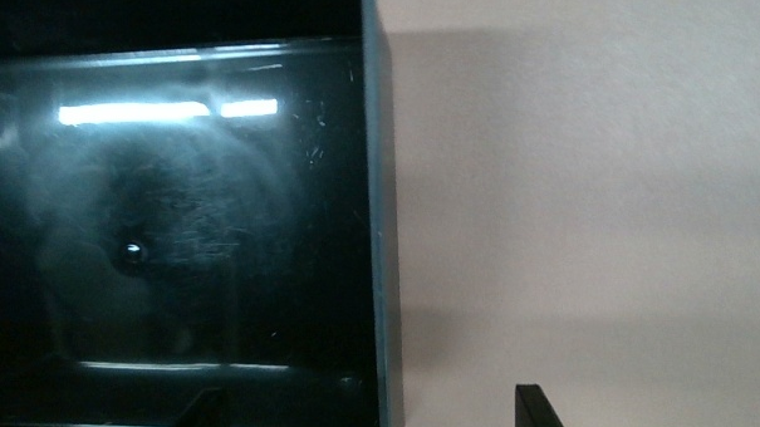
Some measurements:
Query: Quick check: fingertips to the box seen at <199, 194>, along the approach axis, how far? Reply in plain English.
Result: The axial distance from the jaws to the box seen at <199, 194> is 108 millimeters.
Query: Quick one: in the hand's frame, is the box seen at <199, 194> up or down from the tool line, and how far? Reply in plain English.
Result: The TCP, moving up or down in gripper coordinates to center on the box seen at <199, 194>, needs to go 61 millimeters up.
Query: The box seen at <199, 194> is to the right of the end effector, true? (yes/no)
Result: no
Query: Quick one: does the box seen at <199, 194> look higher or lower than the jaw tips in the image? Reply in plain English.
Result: The box seen at <199, 194> is higher in the image.
